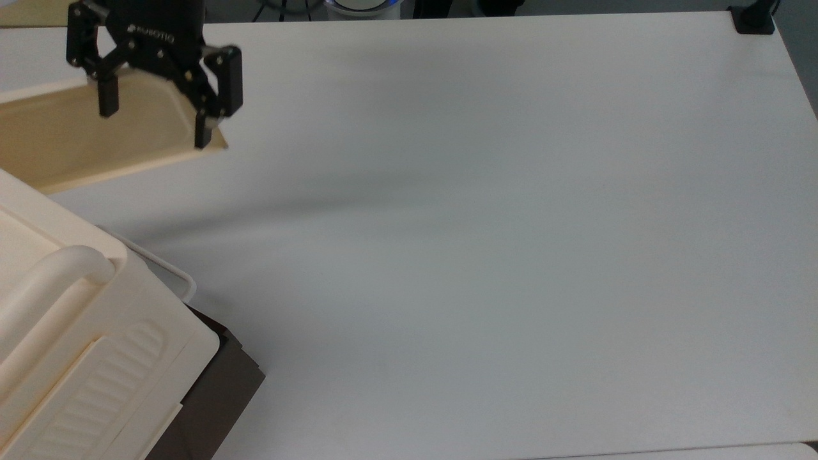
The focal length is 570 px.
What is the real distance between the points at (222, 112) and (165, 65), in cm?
5.8
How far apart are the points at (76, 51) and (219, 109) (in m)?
0.130
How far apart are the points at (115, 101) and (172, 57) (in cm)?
10.2
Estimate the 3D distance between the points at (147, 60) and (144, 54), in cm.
0.5
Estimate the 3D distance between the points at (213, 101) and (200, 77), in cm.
2.3
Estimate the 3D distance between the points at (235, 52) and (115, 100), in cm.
14.2
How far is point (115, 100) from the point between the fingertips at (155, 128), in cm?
4.5
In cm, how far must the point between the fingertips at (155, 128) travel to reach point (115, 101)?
4.5
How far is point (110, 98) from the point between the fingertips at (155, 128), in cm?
4.6
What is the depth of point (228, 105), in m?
0.499
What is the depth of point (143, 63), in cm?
49.0
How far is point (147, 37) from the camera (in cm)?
47.5
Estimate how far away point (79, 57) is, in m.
0.496
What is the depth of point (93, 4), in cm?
47.8
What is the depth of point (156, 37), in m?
0.474
